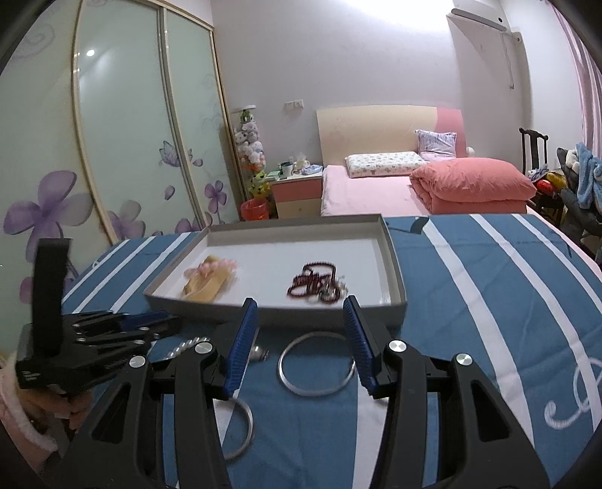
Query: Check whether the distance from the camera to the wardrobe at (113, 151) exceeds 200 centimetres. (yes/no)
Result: no
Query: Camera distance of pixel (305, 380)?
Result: roughly 17.7 centimetres
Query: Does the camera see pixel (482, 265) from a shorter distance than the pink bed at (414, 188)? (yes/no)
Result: yes
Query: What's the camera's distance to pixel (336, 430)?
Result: roughly 13.2 centimetres
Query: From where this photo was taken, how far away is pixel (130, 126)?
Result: roughly 91.7 centimetres
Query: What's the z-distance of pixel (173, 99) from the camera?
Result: roughly 119.3 centimetres
